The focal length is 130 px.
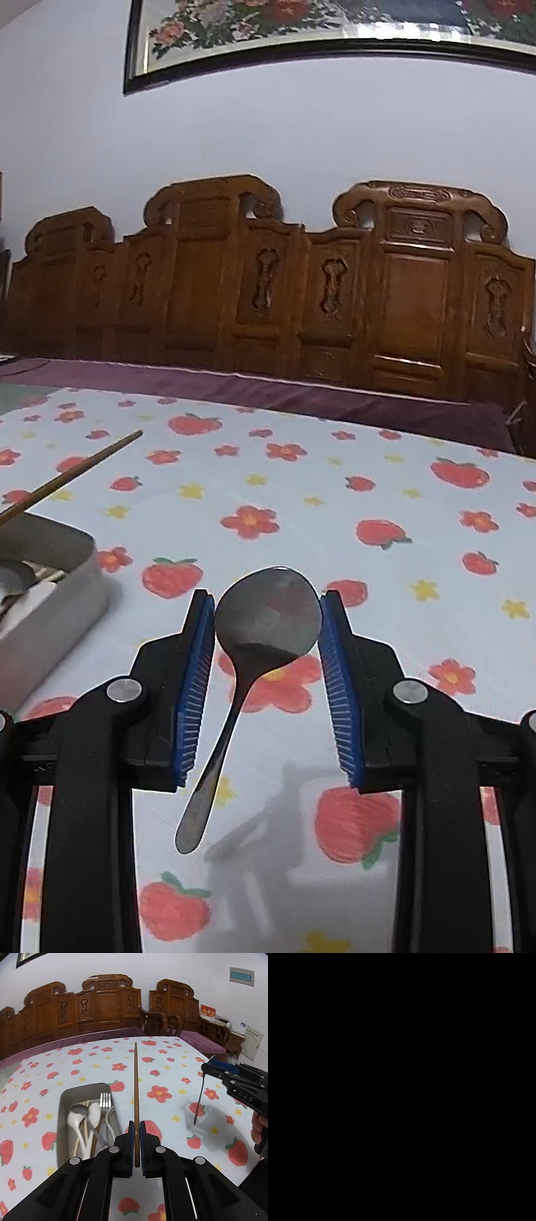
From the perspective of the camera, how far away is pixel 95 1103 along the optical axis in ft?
0.96

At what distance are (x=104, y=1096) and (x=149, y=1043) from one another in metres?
0.45

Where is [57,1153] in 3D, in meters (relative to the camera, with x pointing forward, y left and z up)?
(0.159, 0.127, -0.108)

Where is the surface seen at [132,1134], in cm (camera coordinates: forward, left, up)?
(9.9, 0.2, -3.9)

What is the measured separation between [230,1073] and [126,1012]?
4.233ft

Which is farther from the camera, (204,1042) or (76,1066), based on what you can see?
(204,1042)

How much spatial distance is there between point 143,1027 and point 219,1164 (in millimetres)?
1219

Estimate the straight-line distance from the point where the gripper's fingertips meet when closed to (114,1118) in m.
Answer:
0.17

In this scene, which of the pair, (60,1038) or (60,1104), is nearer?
(60,1104)

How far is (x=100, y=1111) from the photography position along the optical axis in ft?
0.92

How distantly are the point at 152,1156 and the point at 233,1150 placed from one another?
288 mm

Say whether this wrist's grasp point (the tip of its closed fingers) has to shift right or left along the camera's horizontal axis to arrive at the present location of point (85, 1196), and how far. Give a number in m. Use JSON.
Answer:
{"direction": "left", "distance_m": 0.025}

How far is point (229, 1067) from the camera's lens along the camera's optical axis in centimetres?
16.9

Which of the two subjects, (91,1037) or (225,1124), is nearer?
(225,1124)

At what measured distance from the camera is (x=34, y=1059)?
53.4 cm

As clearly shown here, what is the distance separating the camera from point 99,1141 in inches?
9.22

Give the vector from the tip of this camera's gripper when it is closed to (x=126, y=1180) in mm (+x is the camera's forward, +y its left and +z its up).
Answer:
(52, 18, -125)

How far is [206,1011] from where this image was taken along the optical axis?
1.31m

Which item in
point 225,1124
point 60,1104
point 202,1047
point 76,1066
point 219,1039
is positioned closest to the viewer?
point 60,1104

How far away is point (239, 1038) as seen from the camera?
1143 mm

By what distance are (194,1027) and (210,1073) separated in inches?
62.27

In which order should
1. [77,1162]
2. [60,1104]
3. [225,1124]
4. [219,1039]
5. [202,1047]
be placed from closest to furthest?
1. [77,1162]
2. [60,1104]
3. [225,1124]
4. [202,1047]
5. [219,1039]

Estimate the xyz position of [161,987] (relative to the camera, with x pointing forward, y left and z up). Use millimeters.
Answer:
(1103, -309, 1146)

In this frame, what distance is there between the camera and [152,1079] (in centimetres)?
40.3

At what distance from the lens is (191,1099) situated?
34.2 cm

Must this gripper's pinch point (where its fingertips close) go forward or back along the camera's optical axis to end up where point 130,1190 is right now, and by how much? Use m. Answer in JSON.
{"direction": "forward", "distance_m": 0.037}

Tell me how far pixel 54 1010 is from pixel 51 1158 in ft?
4.50
